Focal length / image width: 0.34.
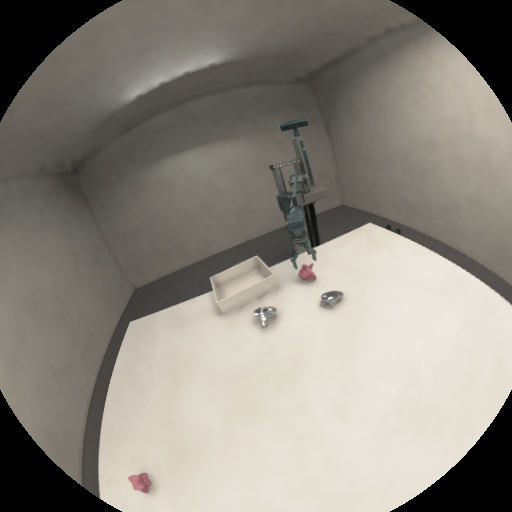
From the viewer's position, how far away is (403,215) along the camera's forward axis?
2.061 metres

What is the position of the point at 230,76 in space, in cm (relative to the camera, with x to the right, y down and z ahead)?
(-40.1, -282.4, 166.9)

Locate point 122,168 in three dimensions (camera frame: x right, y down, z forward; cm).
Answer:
(-244.3, -160.1, 223.9)

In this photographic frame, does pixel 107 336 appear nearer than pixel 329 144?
Yes

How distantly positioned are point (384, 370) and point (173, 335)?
3.147ft

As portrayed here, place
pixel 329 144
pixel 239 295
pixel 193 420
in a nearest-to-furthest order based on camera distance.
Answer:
pixel 193 420 < pixel 239 295 < pixel 329 144

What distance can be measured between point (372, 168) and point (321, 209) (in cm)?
148.6

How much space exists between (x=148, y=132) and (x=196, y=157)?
1090 mm

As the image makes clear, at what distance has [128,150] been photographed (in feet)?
7.006

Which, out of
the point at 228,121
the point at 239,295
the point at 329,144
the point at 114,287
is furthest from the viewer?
the point at 329,144

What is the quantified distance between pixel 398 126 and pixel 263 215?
2.881 metres

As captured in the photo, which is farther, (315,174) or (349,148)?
(315,174)

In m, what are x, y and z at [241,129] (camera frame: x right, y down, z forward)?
(-0.258, -2.254, 2.528)

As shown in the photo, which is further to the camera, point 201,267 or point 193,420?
point 201,267

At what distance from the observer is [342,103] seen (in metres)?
1.986

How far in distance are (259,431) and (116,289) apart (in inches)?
140.93

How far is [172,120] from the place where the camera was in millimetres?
2148

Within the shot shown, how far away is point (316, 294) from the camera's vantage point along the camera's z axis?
0.766 meters

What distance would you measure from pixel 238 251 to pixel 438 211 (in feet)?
11.039

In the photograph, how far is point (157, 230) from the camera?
2.913m

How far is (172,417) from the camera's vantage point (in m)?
0.396

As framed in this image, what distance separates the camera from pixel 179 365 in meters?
0.620

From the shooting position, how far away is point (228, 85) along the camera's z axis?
6.426 ft
